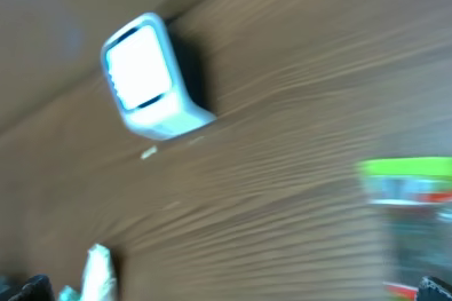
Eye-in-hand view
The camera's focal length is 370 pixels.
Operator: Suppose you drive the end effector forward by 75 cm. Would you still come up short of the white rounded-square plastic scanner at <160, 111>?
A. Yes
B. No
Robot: B
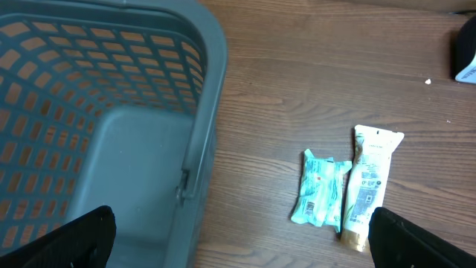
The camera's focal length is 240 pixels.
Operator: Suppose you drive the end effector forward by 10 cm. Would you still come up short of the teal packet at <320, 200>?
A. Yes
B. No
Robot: A
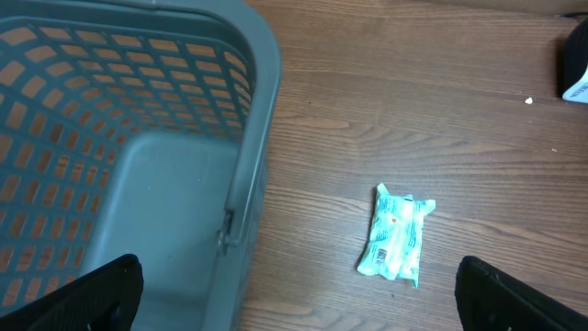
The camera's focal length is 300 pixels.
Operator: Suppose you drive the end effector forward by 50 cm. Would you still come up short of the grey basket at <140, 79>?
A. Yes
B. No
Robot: B
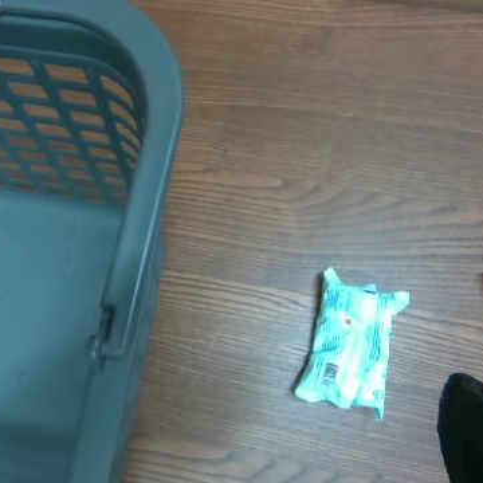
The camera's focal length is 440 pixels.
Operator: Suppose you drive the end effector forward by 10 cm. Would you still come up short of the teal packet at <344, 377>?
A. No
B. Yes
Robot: B
